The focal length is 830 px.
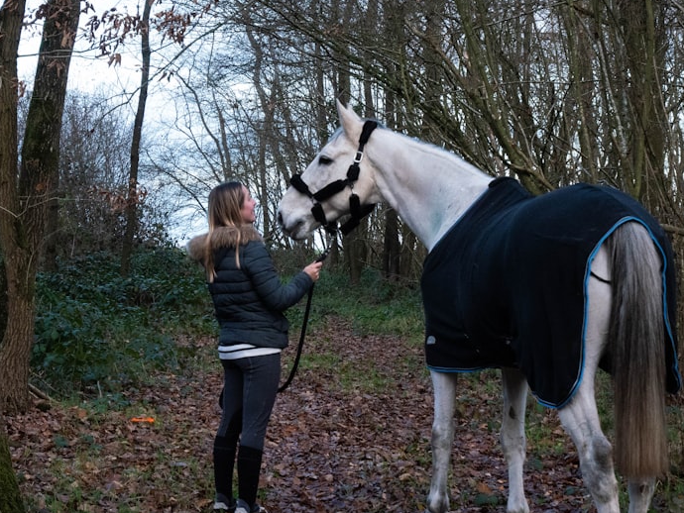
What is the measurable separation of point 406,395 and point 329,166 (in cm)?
526

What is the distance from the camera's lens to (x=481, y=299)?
4.55 meters

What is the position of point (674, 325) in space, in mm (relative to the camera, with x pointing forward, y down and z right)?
(3982, 338, 1634)

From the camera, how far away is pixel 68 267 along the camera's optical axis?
17870 mm

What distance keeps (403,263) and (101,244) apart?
8134 millimetres

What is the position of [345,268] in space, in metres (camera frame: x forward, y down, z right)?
(26.05, 0.39, 0.12)

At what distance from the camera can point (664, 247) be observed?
3.93 m

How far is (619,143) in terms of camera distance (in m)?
6.80

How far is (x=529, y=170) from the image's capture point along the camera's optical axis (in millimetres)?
7432

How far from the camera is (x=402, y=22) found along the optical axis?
10.1 meters

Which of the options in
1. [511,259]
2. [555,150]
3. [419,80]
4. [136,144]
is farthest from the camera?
[136,144]

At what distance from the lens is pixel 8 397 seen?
828cm

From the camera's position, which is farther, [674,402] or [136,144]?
[136,144]

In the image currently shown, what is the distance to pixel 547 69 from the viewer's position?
8.95m

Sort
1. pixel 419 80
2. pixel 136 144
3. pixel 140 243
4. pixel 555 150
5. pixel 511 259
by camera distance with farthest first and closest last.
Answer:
pixel 140 243 → pixel 136 144 → pixel 419 80 → pixel 555 150 → pixel 511 259

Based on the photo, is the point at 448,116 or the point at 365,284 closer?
the point at 448,116

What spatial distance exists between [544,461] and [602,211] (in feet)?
11.7

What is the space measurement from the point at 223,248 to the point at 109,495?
1.98 meters

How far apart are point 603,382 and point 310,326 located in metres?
9.48

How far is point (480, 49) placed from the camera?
787 centimetres

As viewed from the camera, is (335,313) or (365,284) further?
(365,284)

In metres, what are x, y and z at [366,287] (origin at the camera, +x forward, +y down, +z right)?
(23.65, 0.90, 0.70)

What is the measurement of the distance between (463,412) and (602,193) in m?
5.36
